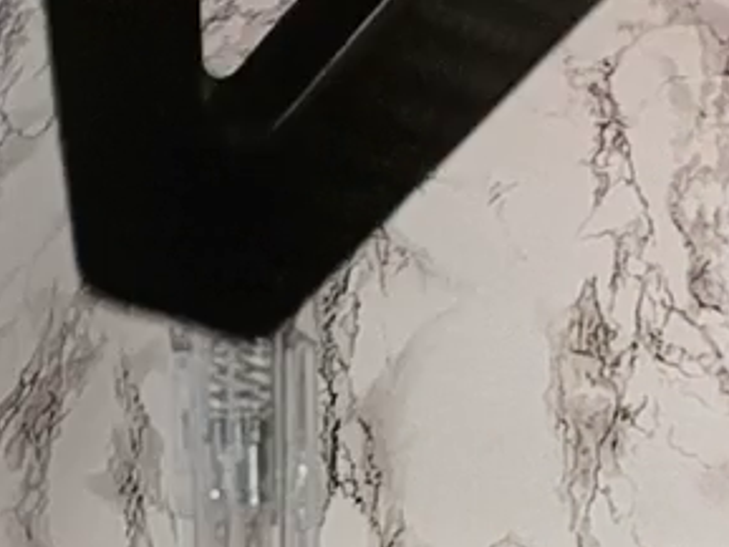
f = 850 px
Q: how much deeper in the frame is pixel (11, 79) than pixel (475, 512)
(Unit: cm)
A: 24.7cm.
Q: how much deeper in the frame is pixel (589, 175) than pixel (498, 409)
(Unit: cm)
A: 5.7cm.
Q: how much deeper in the frame is pixel (694, 344) than pixel (109, 195)
(Unit: cm)
A: 29.0cm.
Q: Guess how far pixel (692, 215) is from the lens. (Unit: cm)
A: 37.9cm.
Q: How far would I have to move to get from pixel (498, 409) to pixel (109, 195) in a straight line in cm?
A: 31.0cm.
